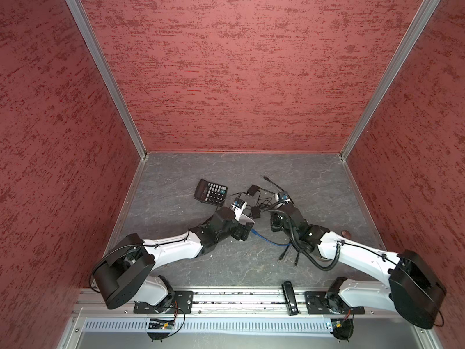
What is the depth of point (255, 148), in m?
1.260
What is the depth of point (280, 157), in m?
1.233
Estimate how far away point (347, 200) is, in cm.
104.6
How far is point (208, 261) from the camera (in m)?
0.852
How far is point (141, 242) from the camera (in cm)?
47.9
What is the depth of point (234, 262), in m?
0.848
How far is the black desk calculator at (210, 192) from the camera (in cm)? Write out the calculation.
Real size ≈ 11.7 cm
Edges: (207, 203), (214, 181)
Size in pixels = sqrt((214 - 207)^2 + (203 - 181)^2) = 23 px
Focal length ≈ 210 px
Distance from the camera = focal length * real size / size in pixels = 210 * 11.7 / 23 = 106.8 cm
